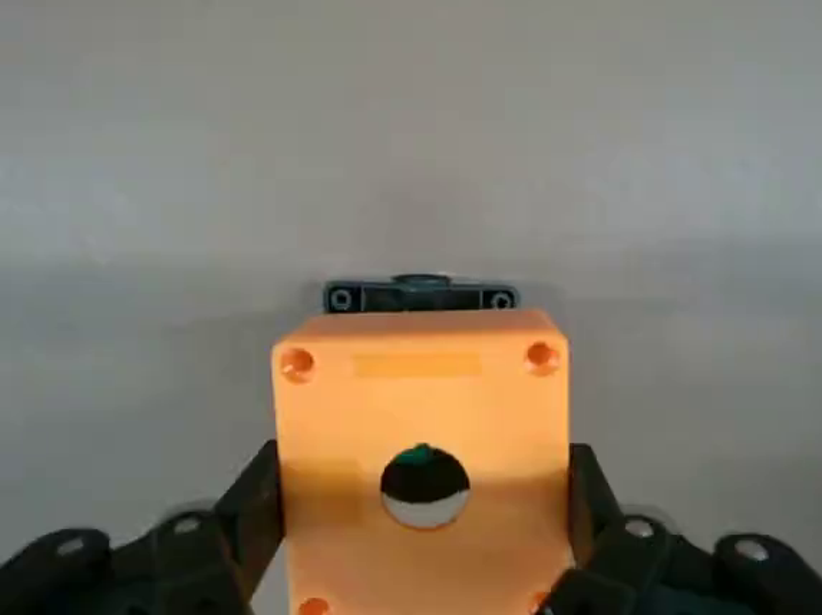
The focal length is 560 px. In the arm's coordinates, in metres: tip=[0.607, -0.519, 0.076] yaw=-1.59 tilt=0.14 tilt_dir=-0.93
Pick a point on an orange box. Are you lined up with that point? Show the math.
Orange box: at (469, 384)
Spot straight below the gripper: (430, 447)
Error right in the picture ≈ 0.007 m
Error up in the picture ≈ 0.026 m
Picture right, in the arm's axes = (cos(yaw), sin(yaw)) = (cos(-1.59), sin(-1.59)) = (-0.019, -1.000)
Picture up, in the arm's axes = (-sin(yaw), cos(yaw)) = (1.000, -0.019)
Move = error right · picture right + error up · picture up = 0.007 · (-0.019, -1.000) + 0.026 · (1.000, -0.019) = (0.026, -0.007) m
Goal = tip + move = (0.607, -0.519) + (0.026, -0.007) = (0.633, -0.526) m
Length of the move = √(0.026² + (-0.007)²) = 0.027 m
Lined up (within 0.02 m)? 0.027 ≥ 0.02, so no
